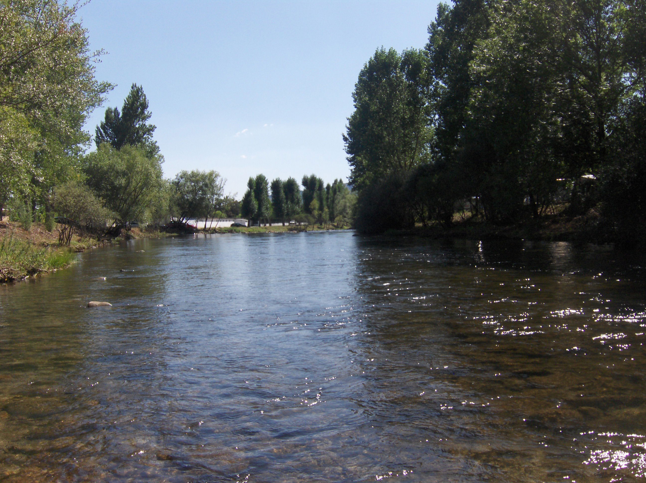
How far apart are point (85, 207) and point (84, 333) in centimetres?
2806

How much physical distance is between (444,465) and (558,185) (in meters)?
27.5

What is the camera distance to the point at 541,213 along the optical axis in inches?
1371

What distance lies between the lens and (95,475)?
4.34m

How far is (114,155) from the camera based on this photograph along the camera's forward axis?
5719 cm

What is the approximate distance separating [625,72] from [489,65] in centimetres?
816

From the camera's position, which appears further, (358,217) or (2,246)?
(358,217)

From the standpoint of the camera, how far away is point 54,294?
49.7 feet

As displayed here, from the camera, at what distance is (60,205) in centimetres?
3338

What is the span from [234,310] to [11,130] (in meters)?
15.4

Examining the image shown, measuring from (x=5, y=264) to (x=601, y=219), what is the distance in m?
28.3

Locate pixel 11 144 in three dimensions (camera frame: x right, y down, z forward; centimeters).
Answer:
(-1411, -441, 2042)

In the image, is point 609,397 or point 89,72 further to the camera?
point 89,72

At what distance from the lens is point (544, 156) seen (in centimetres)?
2595

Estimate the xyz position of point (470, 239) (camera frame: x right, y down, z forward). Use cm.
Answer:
(1232, -14, 3769)

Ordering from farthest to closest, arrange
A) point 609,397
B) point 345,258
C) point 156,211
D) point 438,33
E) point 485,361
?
point 156,211
point 438,33
point 345,258
point 485,361
point 609,397

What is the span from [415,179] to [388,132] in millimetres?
9955

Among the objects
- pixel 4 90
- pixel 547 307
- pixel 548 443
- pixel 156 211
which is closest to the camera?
pixel 548 443

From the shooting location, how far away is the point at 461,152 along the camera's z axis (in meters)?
36.6

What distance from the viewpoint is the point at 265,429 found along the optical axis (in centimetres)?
523

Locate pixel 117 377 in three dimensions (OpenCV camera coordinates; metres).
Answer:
(-3.25, 2.14, 7.13)

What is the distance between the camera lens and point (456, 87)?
39781mm

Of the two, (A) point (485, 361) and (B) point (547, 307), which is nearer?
(A) point (485, 361)
